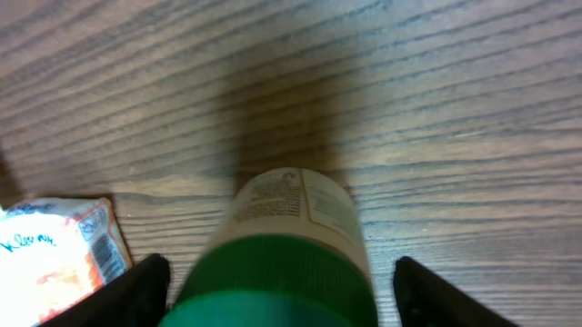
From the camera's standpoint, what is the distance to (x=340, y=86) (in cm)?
13.2

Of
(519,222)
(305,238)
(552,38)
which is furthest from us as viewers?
(519,222)

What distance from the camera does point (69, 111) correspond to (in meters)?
0.150

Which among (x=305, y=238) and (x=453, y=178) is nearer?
(x=305, y=238)

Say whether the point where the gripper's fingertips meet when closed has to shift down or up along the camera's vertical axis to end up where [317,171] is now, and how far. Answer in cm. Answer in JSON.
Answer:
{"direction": "up", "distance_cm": 3.0}

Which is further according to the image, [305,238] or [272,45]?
[272,45]

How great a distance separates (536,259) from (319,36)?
0.514 ft

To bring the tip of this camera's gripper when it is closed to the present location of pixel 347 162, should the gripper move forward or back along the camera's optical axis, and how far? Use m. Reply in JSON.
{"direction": "forward", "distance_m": 0.049}

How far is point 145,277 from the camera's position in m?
0.079

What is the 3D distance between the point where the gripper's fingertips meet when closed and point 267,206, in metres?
0.022

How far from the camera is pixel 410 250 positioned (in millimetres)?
157

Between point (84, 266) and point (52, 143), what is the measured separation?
6.8 centimetres

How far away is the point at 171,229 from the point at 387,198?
120mm

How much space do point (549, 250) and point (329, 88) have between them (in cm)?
13.9

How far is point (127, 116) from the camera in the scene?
14.8cm

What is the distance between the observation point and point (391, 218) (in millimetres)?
152

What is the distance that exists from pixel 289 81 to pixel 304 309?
0.319ft

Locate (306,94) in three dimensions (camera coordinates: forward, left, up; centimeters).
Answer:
(13.5, -0.8, 3.1)

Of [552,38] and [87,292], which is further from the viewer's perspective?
[87,292]

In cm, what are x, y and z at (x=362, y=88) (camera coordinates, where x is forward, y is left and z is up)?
(13.1, -3.3, 3.3)

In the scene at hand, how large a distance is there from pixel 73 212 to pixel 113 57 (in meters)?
0.079

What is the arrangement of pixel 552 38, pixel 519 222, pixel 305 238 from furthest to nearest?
pixel 519 222
pixel 552 38
pixel 305 238

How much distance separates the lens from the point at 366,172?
0.144 metres

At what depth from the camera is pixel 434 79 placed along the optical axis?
127 millimetres

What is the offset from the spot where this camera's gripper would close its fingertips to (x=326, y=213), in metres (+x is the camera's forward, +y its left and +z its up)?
(0.012, -0.014, 0.016)

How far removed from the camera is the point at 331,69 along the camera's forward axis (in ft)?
0.426

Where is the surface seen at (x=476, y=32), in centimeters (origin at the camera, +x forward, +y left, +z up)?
(11.9, -7.7, 5.3)
